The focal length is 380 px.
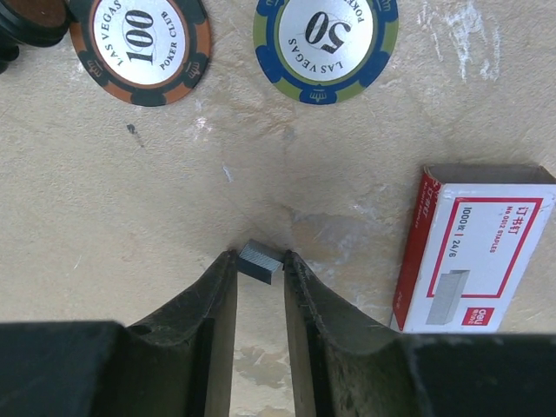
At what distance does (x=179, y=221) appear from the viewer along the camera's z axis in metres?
0.141

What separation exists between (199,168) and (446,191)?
0.081 m

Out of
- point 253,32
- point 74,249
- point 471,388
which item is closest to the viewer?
point 471,388

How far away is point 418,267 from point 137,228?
10.5 centimetres

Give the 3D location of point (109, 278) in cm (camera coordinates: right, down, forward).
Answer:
(-7.2, 3.0, 15.7)

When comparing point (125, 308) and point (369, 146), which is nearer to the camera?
point (369, 146)

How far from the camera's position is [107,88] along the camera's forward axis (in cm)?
11.2

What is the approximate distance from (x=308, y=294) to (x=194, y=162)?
60 millimetres

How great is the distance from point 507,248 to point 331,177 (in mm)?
63

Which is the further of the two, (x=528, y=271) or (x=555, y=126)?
(x=528, y=271)

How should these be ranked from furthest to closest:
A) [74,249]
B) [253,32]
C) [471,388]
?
[74,249] → [253,32] → [471,388]

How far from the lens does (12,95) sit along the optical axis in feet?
0.381

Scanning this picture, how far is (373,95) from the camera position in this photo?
117 millimetres

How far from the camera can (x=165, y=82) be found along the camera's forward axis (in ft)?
0.365

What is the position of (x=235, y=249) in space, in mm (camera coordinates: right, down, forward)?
(-17, 16, 148)

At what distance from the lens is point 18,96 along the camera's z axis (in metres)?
0.116

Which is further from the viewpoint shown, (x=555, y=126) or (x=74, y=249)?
(x=74, y=249)

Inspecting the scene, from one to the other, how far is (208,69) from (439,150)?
78 millimetres

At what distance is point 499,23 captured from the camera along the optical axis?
106 mm

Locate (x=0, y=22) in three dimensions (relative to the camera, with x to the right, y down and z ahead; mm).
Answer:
(-66, -44, 87)

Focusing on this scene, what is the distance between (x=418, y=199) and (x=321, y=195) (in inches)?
1.33

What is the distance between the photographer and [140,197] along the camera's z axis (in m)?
0.136

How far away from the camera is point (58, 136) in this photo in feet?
0.404
